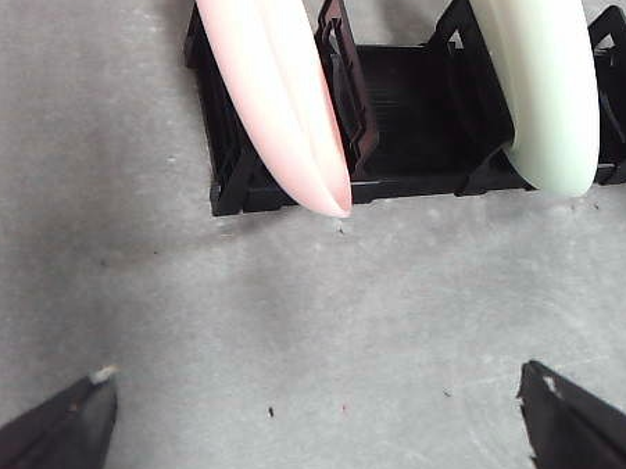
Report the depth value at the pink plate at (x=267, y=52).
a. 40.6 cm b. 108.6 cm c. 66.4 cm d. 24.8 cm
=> d
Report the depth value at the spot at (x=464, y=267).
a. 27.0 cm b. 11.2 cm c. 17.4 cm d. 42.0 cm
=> d
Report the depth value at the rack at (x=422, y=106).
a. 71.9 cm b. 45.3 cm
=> b
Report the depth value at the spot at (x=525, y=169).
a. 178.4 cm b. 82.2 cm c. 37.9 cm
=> c
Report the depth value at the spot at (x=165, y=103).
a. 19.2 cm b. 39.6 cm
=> b
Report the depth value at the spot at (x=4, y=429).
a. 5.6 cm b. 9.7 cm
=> b
